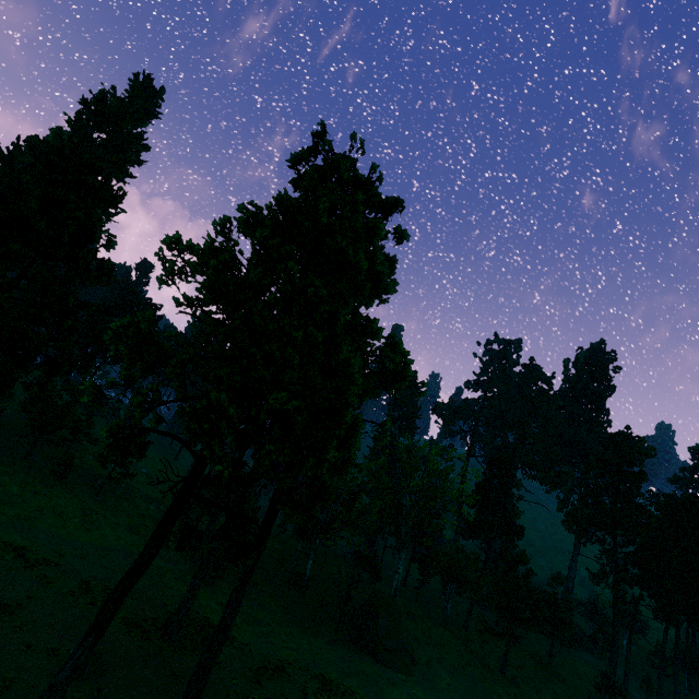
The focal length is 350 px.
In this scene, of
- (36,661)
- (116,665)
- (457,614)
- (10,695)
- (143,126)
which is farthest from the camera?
(143,126)

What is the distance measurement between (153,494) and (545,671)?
58748mm

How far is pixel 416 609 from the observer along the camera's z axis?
1895 inches

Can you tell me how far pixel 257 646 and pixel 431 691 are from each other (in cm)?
1860

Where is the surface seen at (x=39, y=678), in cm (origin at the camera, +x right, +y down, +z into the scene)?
(-1614, 1717, 1822)

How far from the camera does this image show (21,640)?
1978cm

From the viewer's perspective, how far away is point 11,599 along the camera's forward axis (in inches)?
867

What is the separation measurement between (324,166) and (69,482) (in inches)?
1753

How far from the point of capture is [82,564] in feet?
93.5

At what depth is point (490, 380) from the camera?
7638 centimetres

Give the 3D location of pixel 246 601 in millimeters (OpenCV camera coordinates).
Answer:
(-11286, 27529, 38219)

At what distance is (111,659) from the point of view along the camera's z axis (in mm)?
21469

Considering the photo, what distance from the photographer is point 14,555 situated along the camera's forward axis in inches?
1016

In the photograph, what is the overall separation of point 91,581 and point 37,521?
8.89 m

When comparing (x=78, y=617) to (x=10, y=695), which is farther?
(x=78, y=617)

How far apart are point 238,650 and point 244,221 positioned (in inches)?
1319

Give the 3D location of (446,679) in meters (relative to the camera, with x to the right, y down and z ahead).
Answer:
(10.41, 35.57, 37.62)

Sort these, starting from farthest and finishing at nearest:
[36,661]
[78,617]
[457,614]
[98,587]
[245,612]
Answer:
[457,614]
[245,612]
[98,587]
[78,617]
[36,661]

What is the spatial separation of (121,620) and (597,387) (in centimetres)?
9094

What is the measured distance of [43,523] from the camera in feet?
101

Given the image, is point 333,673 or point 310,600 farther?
point 310,600

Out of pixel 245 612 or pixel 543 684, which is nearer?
pixel 245 612

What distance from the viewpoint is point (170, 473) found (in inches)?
2586
